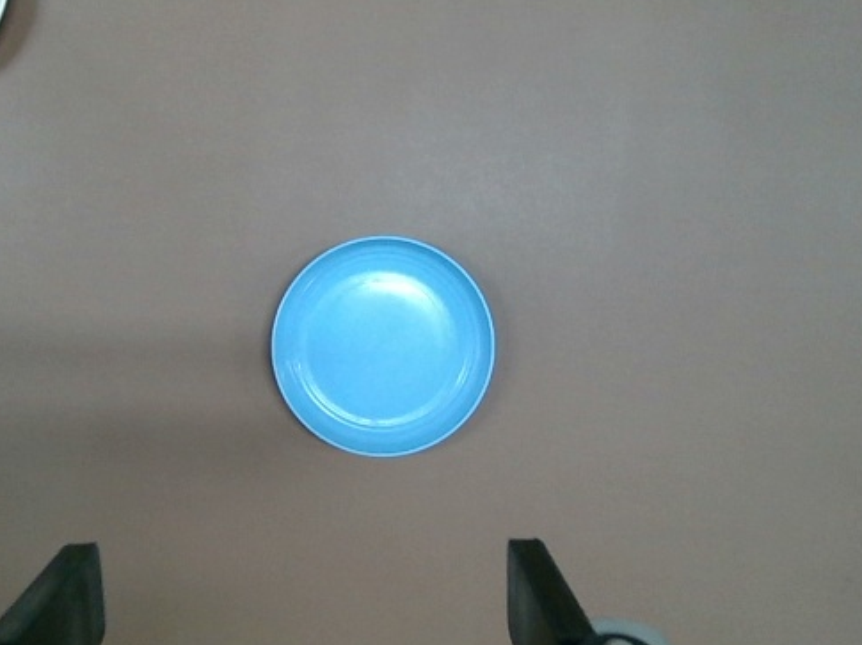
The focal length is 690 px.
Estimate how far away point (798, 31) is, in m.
0.604
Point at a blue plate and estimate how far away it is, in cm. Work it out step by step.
Pixel: (383, 345)
Edges: (271, 346), (494, 346)
Span in the image = 494 - 271 = 223 px
Physical span ≈ 19.8 cm
Distance from the camera = focal length · physical span / span in the image = 690 · 19.8 / 223 = 61.3 cm
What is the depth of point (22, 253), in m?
0.628
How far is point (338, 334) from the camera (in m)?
0.627
